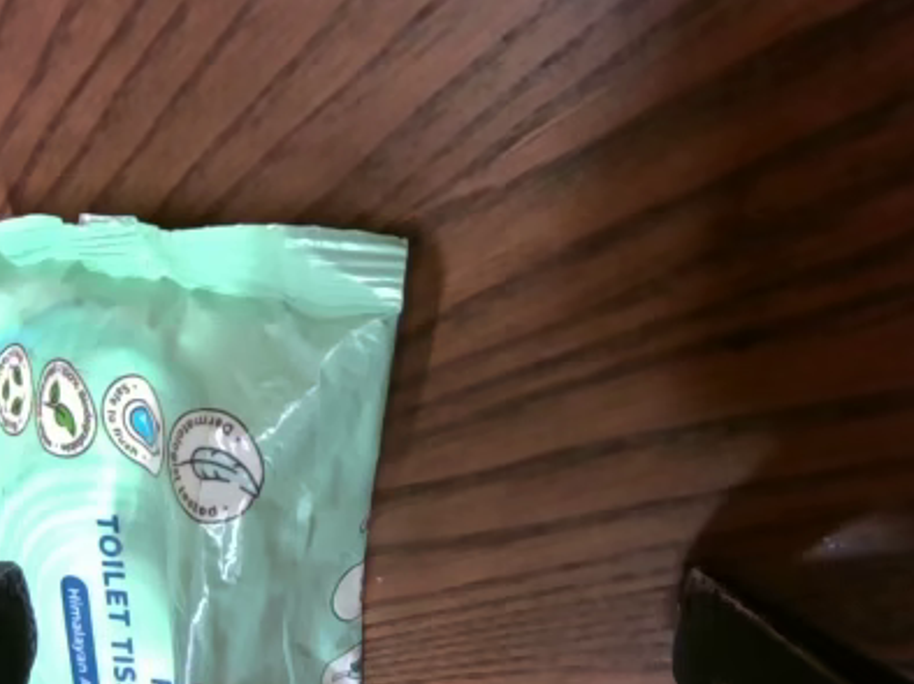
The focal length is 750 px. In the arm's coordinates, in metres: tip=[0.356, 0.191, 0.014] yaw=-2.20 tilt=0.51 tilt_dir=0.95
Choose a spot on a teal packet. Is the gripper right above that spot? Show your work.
Teal packet: at (189, 344)
Going straight down, the gripper lands at: (426, 505)
Error right in the picture: about -0.026 m
Error up in the picture: about 0.028 m
Picture right, in the arm's axes = (cos(yaw), sin(yaw)) = (cos(-2.20), sin(-2.20)) = (-0.589, -0.808)
Picture up, in the arm's axes = (-sin(yaw), cos(yaw)) = (0.808, -0.589)
Move = error right * picture right + error up * picture up = -0.026 * (-0.589, -0.808) + 0.028 * (0.808, -0.589) = (0.038, 0.005) m
Target = tip + move = (0.356, 0.191) + (0.038, 0.005) = (0.394, 0.196) m
Length of the move = sqrt(0.038^2 + 0.005^2) = 0.038 m
Lined up (within 0.02 m)? 0.038 >= 0.02, so no
